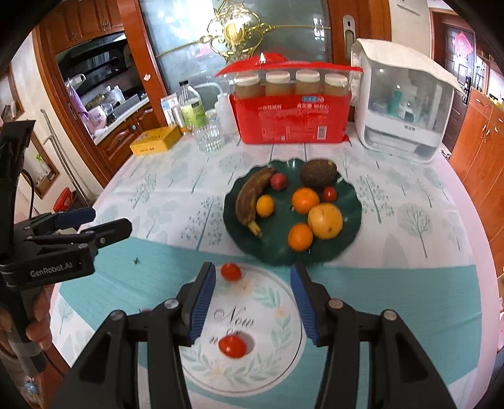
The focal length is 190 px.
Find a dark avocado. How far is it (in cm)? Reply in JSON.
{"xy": [318, 174], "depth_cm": 31.4}
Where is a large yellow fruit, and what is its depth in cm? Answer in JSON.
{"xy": [325, 221], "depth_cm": 26.2}
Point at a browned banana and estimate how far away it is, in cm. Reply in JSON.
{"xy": [248, 196], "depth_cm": 33.0}
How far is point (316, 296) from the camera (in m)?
0.08
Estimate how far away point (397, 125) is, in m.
0.32
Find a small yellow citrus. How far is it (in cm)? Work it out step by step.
Pixel: (265, 205)
Edges: (265, 194), (265, 218)
Size in pixels = 218 - 194 = 24 px
Actual size ≈ 4.0 cm
Distance = focal length * actual size / size in pixels = 190 * 4.0 / 24 = 31.7 cm
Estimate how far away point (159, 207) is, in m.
0.41
